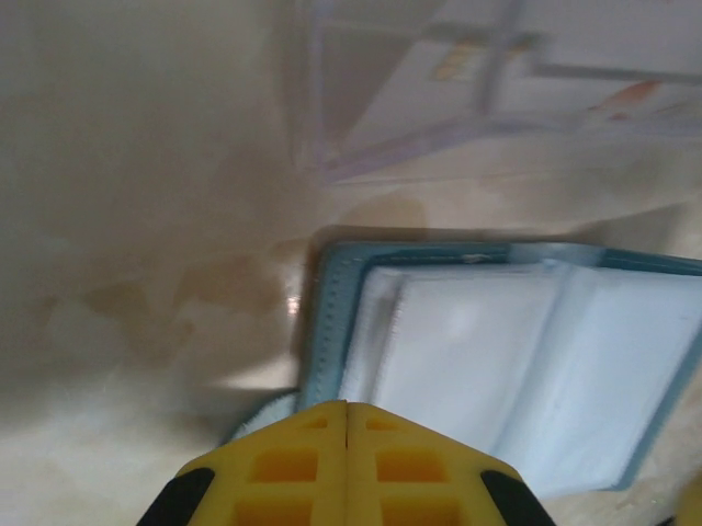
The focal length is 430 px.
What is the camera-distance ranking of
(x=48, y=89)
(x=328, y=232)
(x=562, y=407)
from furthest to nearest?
(x=562, y=407) > (x=328, y=232) > (x=48, y=89)

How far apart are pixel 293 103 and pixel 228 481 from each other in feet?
0.213

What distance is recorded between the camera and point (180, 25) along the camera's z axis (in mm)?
68

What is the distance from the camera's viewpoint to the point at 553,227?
0.430ft

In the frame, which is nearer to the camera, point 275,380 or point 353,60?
point 353,60

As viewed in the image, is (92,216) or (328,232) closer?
(92,216)

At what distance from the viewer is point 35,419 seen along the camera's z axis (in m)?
0.083

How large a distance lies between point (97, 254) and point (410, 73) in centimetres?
7.0

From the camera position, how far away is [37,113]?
0.211ft

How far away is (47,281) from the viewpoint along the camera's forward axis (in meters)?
0.074

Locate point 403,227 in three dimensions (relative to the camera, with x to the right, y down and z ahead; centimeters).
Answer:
(1.4, -1.0, 10.5)

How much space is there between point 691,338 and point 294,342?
5.66 inches

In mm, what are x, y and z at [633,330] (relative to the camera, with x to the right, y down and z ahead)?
(94, 21, 139)

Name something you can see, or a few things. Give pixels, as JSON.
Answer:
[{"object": "clear plastic tray", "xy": [417, 121]}]

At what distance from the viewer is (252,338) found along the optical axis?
9.8 centimetres

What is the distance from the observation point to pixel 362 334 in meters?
0.103

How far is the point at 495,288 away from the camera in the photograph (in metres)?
0.113
